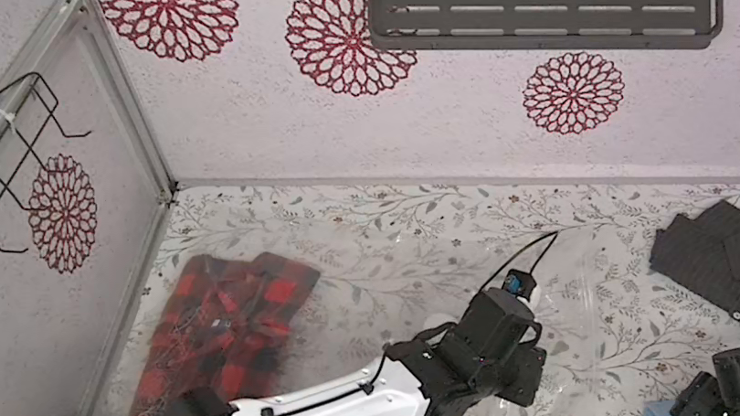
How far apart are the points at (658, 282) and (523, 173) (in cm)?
33.0
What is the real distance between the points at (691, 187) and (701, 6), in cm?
37.6
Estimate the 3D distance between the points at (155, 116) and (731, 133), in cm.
100.3
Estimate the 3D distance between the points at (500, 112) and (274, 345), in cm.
53.9
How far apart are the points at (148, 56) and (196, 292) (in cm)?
37.9
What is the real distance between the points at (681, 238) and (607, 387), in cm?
31.5
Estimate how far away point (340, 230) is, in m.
1.18
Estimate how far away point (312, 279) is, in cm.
109.5
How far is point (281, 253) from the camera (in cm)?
113.8
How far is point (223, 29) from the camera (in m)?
1.04
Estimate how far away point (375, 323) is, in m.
1.05
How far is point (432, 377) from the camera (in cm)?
62.8
